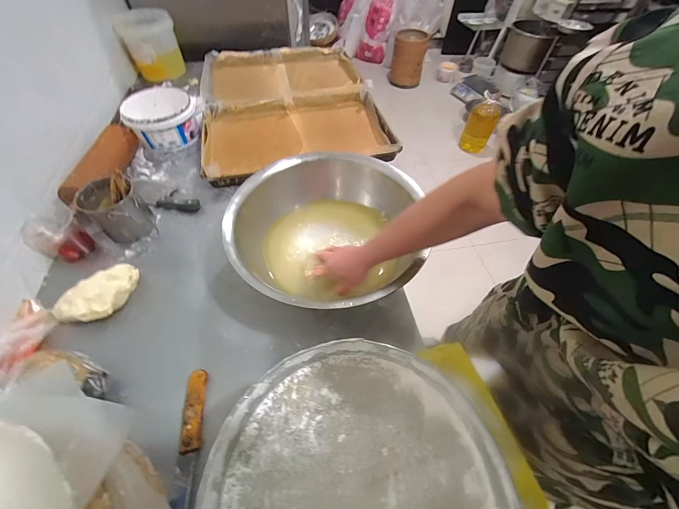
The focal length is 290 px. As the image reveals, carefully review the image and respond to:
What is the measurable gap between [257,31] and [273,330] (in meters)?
1.470

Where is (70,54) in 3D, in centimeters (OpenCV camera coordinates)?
(-96.8, -72.1, 104.1)

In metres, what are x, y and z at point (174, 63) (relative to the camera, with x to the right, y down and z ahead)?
(-0.688, -0.798, 1.208)

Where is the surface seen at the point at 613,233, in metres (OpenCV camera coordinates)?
(0.183, -0.014, 0.193)

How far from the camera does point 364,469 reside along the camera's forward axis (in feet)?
1.090

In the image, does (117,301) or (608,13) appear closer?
(117,301)

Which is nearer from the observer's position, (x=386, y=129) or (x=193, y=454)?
(x=193, y=454)

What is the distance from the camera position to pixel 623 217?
0.599 ft

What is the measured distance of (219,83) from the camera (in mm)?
1270

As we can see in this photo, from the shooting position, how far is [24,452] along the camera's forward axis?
0.903 ft

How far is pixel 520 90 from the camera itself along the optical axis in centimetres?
221.3

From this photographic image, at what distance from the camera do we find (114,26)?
1051 millimetres

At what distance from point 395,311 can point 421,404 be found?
252 mm

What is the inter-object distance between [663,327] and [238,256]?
530 mm

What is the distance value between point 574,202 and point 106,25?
5.028 feet

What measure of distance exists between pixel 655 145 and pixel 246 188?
626mm

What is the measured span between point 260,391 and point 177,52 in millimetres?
1408

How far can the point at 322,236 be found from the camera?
719 mm

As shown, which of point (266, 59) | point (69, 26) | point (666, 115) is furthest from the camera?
point (266, 59)

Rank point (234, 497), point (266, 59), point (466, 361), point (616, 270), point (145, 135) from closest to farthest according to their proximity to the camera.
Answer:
1. point (616, 270)
2. point (234, 497)
3. point (466, 361)
4. point (145, 135)
5. point (266, 59)

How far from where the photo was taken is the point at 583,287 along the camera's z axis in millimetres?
232

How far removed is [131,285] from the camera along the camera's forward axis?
618 mm

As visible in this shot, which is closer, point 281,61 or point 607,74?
point 607,74
